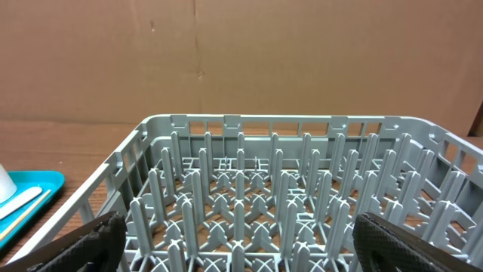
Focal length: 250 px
Would the thin wooden stick @ (34, 205) survive a crop that discards everything to the left of the gripper?

no

To extend this photo's scene beyond the thin wooden stick @ (34, 205), continuing away from the gripper, should I add canvas on the right or left edge?

left

